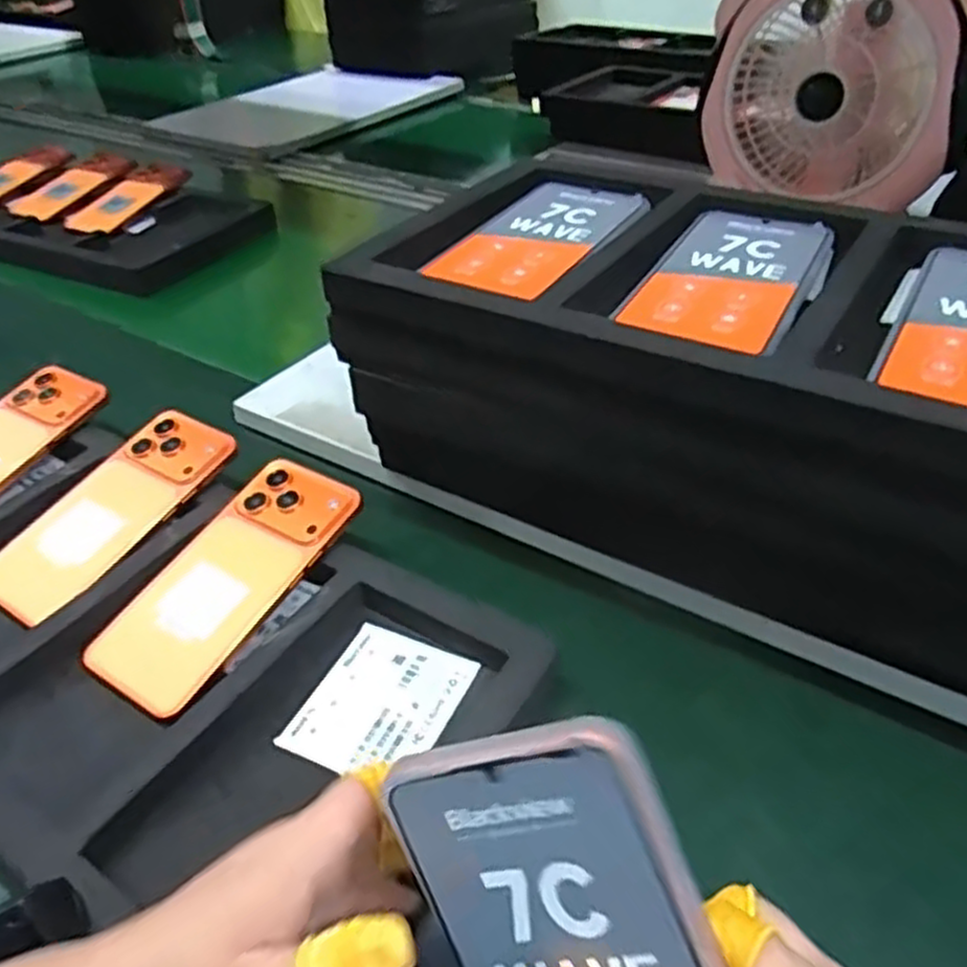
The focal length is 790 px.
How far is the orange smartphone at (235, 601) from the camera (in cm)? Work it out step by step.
Edge pixels: (326, 476), (119, 694)
Physical size across the view ~ 17.2 cm
Apparent size = sqrt((326 - 119)**2 + (694 - 476)**2) = 301 px
Distance from the camera = focal length * physical size / apparent size = 790 * 17.2 / 301 = 45.1 cm
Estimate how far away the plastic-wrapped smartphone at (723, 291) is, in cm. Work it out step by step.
Edge pixels: (614, 319), (832, 232)
Physical size across the view ~ 12.3 cm
Apparent size = sqrt((832 - 614)**2 + (319 - 232)**2) = 235 px
Distance from the camera = focal length * physical size / apparent size = 790 * 12.3 / 235 = 41.3 cm
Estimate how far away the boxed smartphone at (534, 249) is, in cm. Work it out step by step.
Edge pixels: (420, 273), (648, 202)
Physical size across the view ~ 14.3 cm
Apparent size = sqrt((648 - 420)**2 + (273 - 202)**2) = 239 px
Distance from the camera = focal length * physical size / apparent size = 790 * 14.3 / 239 = 47.3 cm
